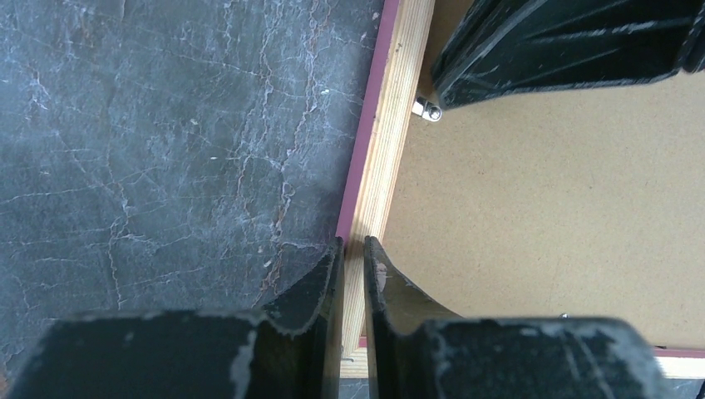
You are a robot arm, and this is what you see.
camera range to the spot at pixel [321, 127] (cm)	15.8
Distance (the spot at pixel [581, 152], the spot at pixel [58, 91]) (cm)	23.6
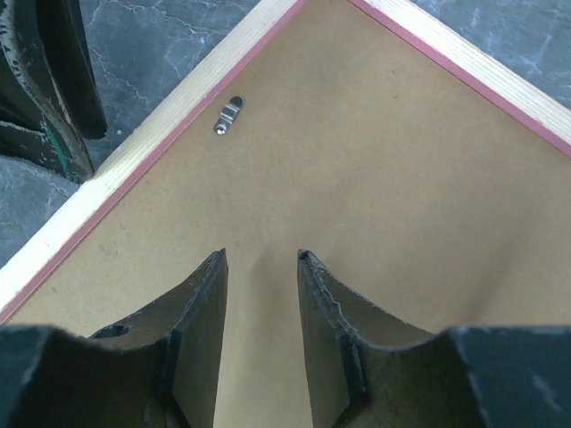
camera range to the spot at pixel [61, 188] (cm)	20.4
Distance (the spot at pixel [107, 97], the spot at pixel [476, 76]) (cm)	20.0
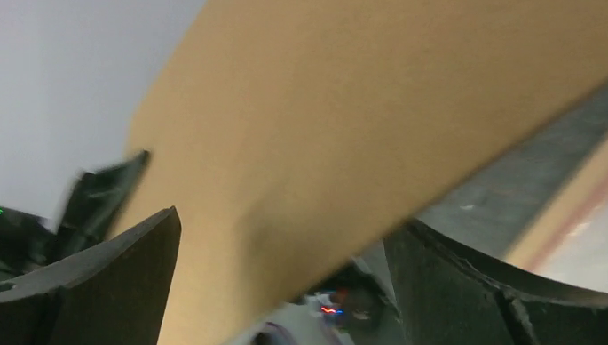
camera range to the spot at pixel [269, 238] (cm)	13.3
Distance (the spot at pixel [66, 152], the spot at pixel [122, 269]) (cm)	64.7
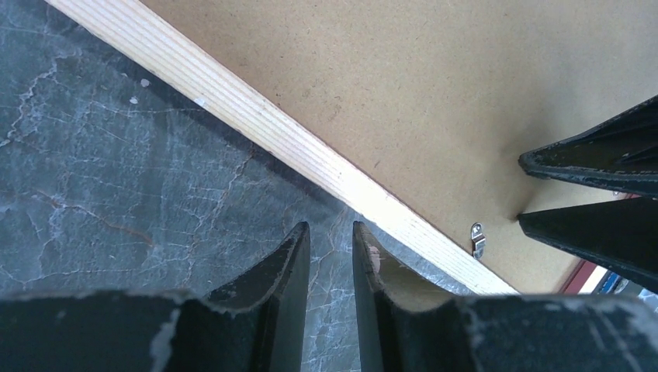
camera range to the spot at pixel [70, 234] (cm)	12.2
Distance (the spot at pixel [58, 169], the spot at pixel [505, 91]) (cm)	19.7
